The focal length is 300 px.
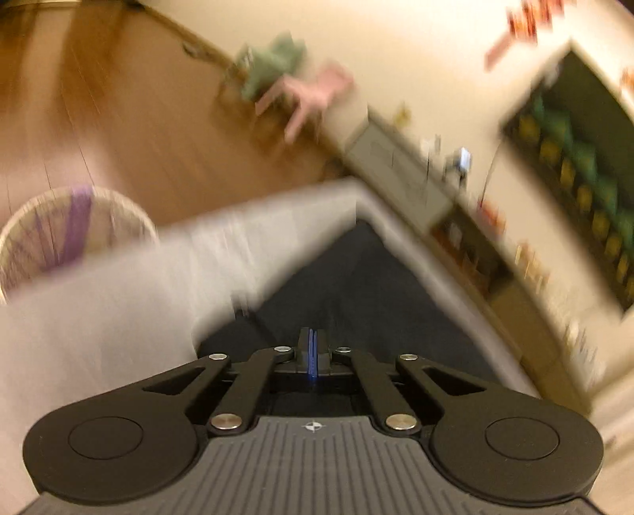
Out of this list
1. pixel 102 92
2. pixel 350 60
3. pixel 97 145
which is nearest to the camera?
pixel 97 145

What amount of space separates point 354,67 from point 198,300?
198.8cm

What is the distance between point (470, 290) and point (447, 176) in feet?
1.936

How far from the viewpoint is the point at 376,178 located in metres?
1.464

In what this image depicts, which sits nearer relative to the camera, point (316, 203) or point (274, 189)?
point (316, 203)

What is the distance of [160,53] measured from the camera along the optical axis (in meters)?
1.603

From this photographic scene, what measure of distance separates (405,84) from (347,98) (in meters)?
0.413

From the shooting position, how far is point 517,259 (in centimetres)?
132.7

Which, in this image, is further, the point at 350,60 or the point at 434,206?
the point at 350,60

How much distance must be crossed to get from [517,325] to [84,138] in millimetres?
2114

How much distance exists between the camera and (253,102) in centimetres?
177.7

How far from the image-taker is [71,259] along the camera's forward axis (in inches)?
15.15

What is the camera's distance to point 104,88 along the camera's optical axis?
1.010m

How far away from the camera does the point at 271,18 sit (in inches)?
69.88

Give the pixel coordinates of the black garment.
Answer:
(356,277)

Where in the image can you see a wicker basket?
(59, 238)

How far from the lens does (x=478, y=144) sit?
1396 millimetres

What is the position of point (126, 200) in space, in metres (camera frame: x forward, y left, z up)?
(0.770, 0.586, 0.185)

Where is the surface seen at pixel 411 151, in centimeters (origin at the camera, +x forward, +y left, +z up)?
(131.7, -47.9, 53.0)
